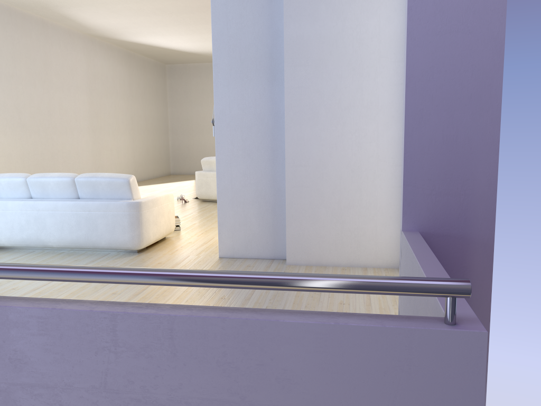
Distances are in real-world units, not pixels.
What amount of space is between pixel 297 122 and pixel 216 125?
0.84 m

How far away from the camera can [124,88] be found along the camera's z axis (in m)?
12.5

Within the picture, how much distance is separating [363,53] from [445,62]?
216 centimetres

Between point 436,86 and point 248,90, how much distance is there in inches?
105

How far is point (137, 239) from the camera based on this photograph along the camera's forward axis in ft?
16.2

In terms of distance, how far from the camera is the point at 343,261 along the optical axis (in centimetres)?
438

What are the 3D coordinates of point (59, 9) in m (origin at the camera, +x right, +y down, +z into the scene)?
(-3.87, -3.55, 8.60)

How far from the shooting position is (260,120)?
4523 mm

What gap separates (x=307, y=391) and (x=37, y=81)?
9522 mm

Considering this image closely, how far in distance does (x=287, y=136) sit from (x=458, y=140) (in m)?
2.35

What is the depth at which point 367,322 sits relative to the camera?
1.12 meters

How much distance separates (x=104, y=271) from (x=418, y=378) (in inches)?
32.6

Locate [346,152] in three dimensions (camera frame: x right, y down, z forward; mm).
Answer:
(686, -456, 4237)

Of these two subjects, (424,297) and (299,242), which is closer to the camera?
(424,297)

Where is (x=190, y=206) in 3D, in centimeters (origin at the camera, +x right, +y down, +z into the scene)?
(-144, 6, 840)

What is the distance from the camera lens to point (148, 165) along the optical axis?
550 inches

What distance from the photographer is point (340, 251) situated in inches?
172

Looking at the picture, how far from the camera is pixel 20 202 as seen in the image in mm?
5089

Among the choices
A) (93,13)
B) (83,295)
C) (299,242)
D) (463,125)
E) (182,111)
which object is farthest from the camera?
(182,111)

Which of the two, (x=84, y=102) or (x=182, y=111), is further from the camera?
(x=182, y=111)

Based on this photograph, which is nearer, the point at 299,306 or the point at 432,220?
the point at 432,220

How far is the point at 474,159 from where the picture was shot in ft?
6.83

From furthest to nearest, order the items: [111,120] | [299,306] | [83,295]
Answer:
[111,120], [83,295], [299,306]
